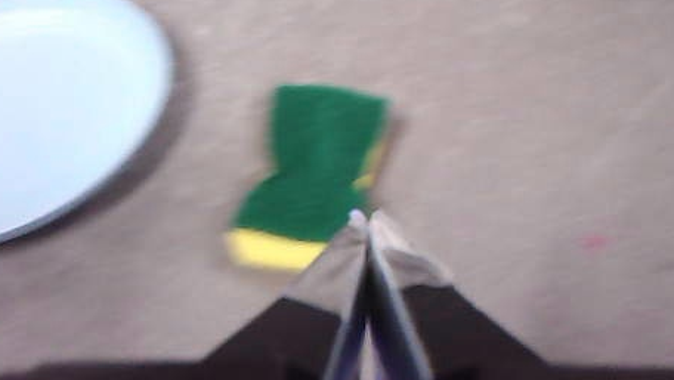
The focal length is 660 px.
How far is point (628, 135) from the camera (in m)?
0.40
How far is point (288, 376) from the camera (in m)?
0.06
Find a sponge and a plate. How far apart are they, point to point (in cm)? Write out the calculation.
Sponge: at (325, 129), depth ~ 36.0 cm
Plate: at (27, 89), depth ~ 42.0 cm
Gap in the image plane ~ 19.3 cm
Depth gap = 42.0 - 36.0 = 6.0 cm
Distance = sqrt(gap in the image plane**2 + depth gap**2) = sqrt(19.3**2 + 6.0**2) = 20.2 cm
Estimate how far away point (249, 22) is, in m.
0.47
